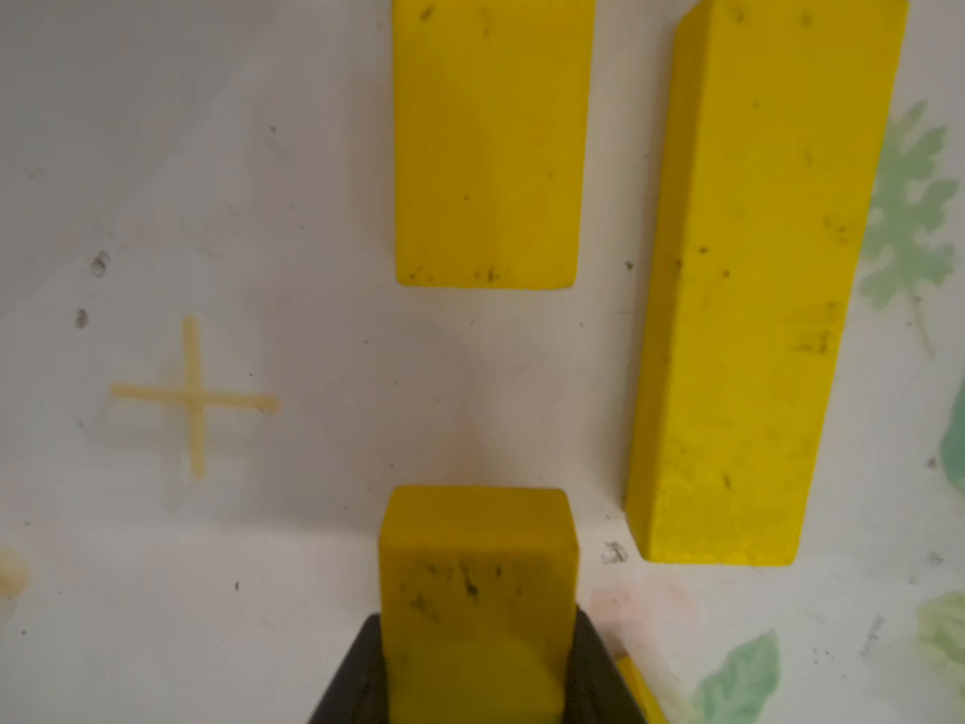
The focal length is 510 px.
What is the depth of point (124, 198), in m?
0.095
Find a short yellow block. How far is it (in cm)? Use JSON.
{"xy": [478, 550], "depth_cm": 7.7}
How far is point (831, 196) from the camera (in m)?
0.081
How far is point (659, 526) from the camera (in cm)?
9.5
